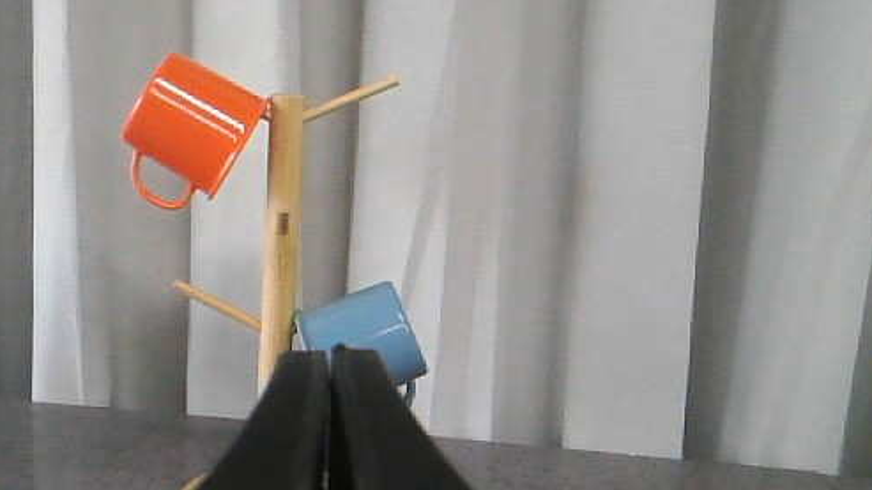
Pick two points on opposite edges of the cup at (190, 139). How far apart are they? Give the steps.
Physical size ≈ 6.4 cm
Endpoints: (135, 108), (232, 163)
Size in the image = √((232 - 135)² + (163 - 108)²) = 112 px
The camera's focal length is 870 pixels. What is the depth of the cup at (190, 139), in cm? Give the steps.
Distance from the camera = focal length · physical size / size in the image = 870 · 6.4 / 112 = 49.7 cm
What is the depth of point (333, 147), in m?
0.71
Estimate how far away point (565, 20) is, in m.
0.67
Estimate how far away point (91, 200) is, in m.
0.70
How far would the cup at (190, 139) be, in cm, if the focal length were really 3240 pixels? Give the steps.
Distance from the camera = focal length · physical size / size in the image = 3240 · 6.4 / 112 = 185.1 cm
